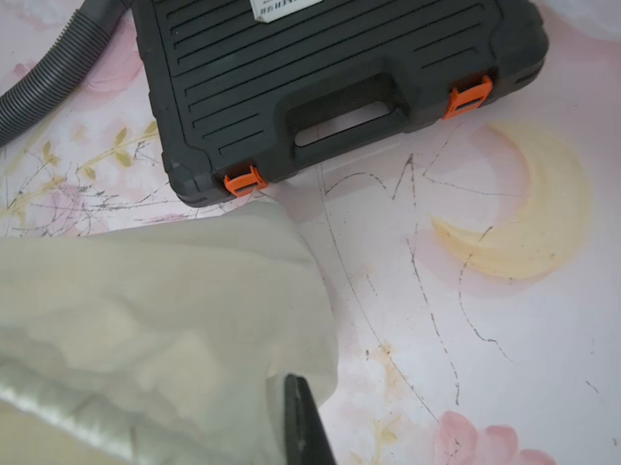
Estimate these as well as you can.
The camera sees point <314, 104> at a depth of 32.9 centimetres.
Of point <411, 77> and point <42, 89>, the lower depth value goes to point <411, 77>.
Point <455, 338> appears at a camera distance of 35.9 centimetres.
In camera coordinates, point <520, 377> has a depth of 35.1 centimetres.
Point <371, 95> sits 35.1 centimetres from the camera.
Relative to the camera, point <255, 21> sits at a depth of 32.2 centimetres.
